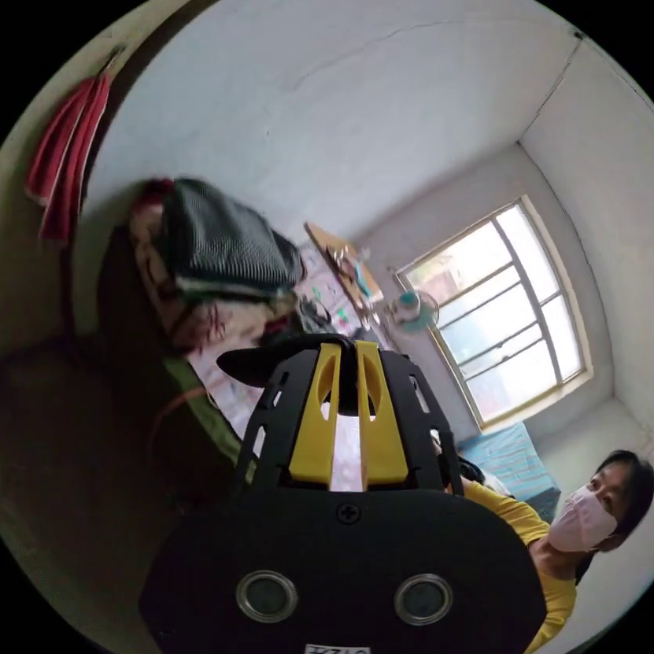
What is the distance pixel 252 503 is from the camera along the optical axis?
45 mm

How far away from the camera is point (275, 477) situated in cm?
5.7

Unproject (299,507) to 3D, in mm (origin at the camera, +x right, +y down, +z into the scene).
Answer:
(-8, 45, 44)

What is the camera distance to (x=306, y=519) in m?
0.042

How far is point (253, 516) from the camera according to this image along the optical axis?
0.136 ft

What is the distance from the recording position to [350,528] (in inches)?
1.54

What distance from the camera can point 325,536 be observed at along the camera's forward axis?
0.124 feet

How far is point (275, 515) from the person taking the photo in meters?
0.042

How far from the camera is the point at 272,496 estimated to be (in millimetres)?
47

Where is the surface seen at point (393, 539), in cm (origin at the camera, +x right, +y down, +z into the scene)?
(1.5, 5.0, 3.5)

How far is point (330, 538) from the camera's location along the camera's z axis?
0.122 feet
